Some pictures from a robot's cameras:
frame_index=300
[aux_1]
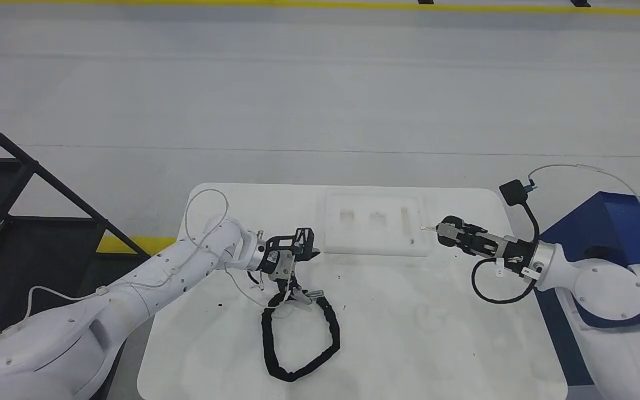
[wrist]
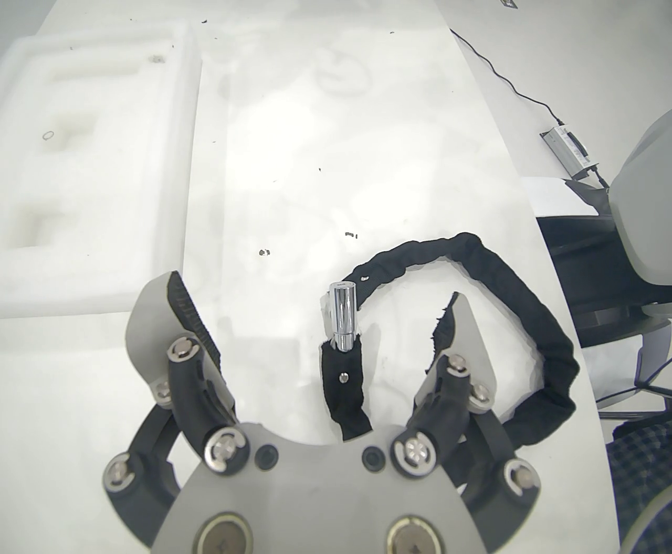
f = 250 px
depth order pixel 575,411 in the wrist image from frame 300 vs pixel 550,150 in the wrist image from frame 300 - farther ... Pixel 550,150 in the wrist image from frame 300
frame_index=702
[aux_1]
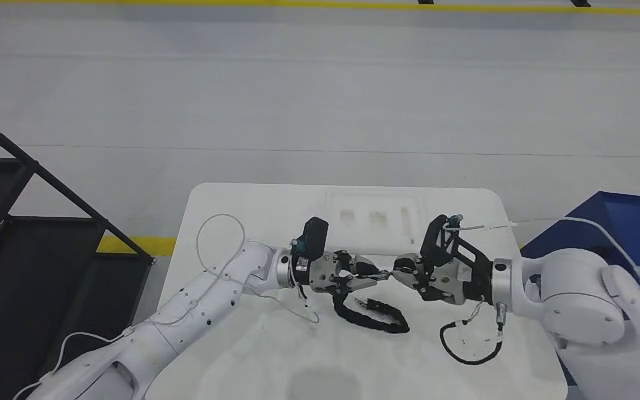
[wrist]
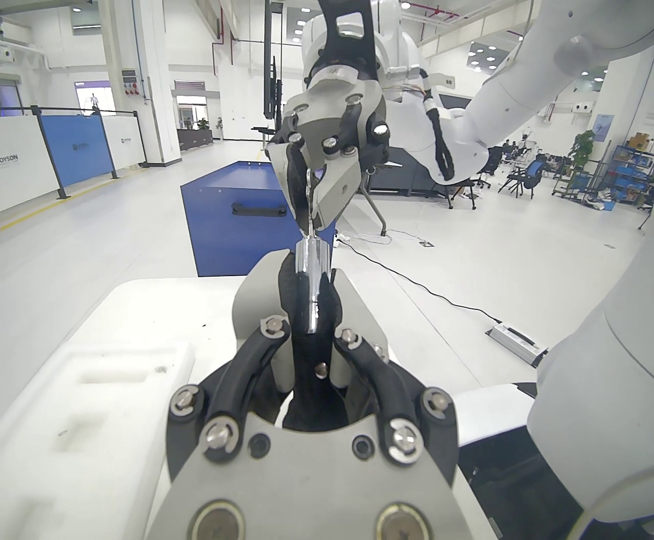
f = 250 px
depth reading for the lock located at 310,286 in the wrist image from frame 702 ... 121 millimetres
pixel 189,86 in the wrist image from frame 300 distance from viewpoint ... 243 millimetres
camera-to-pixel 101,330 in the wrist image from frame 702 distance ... 451 millimetres
